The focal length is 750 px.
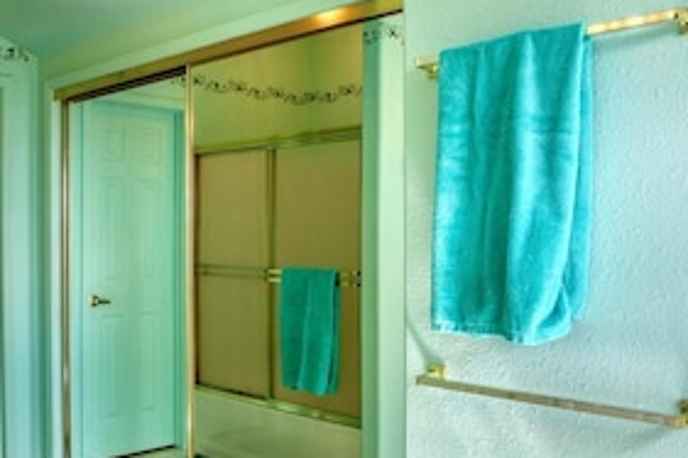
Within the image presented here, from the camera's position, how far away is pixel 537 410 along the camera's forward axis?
1598 mm

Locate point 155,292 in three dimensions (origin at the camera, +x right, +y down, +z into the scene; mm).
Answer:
(-1029, 352, 4076)

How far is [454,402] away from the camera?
1740 millimetres

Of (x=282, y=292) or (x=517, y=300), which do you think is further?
(x=282, y=292)

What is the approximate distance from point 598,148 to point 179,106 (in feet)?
9.79

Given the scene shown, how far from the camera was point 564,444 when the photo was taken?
5.09 feet

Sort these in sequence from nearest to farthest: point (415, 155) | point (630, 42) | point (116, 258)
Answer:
point (630, 42)
point (415, 155)
point (116, 258)

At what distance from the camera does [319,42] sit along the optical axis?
3496 millimetres

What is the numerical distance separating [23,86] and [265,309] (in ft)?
5.33

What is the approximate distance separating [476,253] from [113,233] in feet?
8.99

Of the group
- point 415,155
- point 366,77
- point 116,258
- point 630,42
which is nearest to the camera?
point 630,42

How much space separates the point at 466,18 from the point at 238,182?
2.20m

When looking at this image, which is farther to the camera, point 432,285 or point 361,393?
point 361,393

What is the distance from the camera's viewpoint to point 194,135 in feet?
11.2

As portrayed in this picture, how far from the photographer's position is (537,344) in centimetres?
153

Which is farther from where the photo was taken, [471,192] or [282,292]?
[282,292]

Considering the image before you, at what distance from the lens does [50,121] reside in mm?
3682

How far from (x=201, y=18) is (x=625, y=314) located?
215cm

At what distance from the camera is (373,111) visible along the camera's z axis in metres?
3.19

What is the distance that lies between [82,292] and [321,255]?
1260mm

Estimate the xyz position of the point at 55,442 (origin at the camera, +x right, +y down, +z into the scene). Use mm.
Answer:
(-1438, 1063, 3679)

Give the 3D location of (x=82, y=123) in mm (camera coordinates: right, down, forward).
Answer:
(-1293, -514, 3718)

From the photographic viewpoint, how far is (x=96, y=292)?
3820mm
